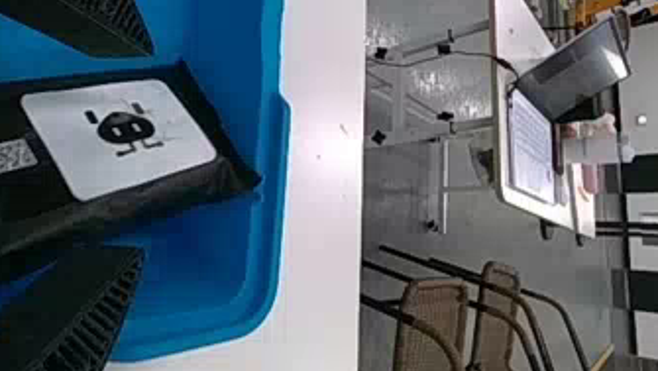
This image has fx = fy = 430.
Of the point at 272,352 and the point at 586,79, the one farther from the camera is the point at 586,79.
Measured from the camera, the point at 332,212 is 36.1 centimeters away.
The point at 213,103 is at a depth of 24.0 centimeters.
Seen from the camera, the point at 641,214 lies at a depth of 852.7 centimeters.
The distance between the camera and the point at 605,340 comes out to 575.4 centimeters.
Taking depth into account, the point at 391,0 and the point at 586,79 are 119.9 centimeters apart.
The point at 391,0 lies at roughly 202.0 centimeters from the camera.
